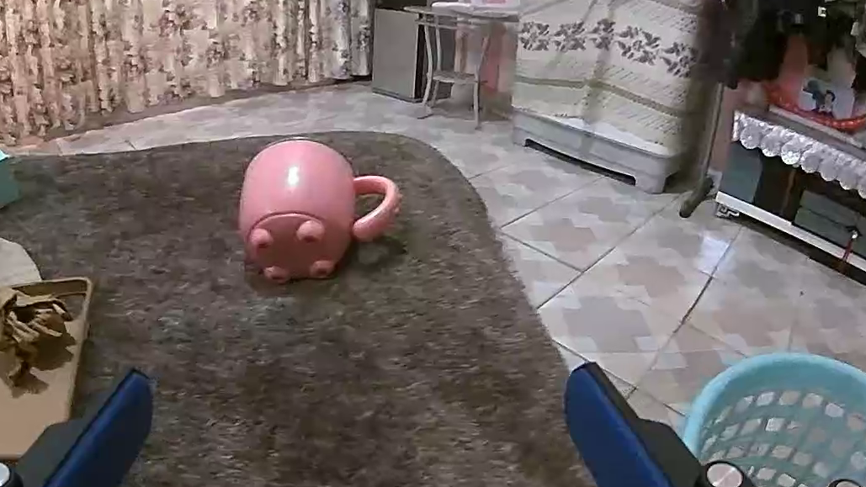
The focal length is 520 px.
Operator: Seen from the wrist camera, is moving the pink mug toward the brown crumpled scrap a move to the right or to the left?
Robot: left
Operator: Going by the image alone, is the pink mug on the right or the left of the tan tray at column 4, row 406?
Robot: right
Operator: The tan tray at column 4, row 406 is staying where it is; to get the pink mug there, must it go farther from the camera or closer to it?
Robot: closer
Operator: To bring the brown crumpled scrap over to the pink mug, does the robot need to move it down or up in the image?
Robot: up
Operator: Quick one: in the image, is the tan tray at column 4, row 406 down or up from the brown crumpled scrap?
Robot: down
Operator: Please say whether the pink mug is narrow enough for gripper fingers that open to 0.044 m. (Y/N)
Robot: N
